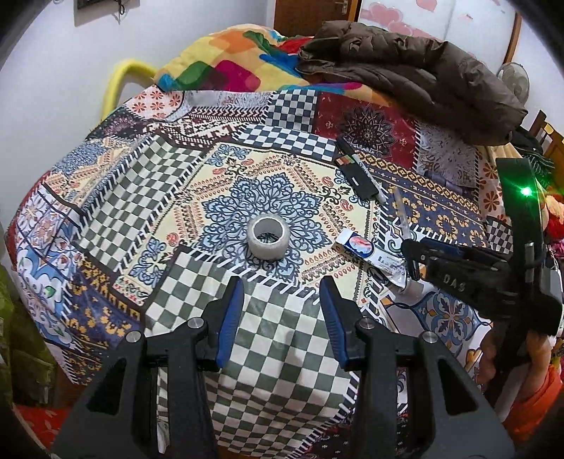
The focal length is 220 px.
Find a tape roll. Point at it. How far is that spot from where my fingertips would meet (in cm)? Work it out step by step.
Where the fingertips would meet: at (282, 283), depth ≈ 13.1 cm
Tape roll: at (269, 225), depth ≈ 19.4 cm
Forward = object depth - fingertip depth = 19.4 - 13.1 = 6.3 cm
Right of the fingertips ≈ -1.2 cm
Down from the fingertips ≈ -3.7 cm
Distance = sqrt(forward^2 + right^2 + down^2) = sqrt(6.3^2 + (-1.2)^2 + (-3.7)^2) = 7.4 cm
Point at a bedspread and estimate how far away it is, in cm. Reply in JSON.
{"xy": [126, 238], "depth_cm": 19.8}
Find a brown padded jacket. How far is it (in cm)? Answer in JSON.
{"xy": [433, 94], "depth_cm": 26.6}
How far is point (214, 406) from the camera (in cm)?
13.4
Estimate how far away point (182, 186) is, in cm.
24.4
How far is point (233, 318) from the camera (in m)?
0.093
